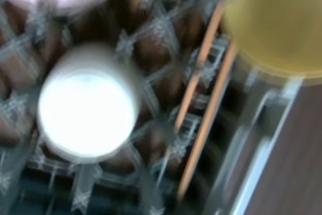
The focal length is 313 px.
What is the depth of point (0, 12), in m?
0.24
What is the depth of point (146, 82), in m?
0.27
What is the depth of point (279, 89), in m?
0.20
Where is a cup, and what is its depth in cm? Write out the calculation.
Position in the image: (86, 114)
Endpoints: (46, 80), (133, 128)
Size in pixels = √((133 − 46)² + (128 − 80)²) = 99 px
Actual size ≈ 5.7 cm
Distance from the camera = focal length × actual size / size in pixels = 313 × 5.7 / 99 = 18.0 cm
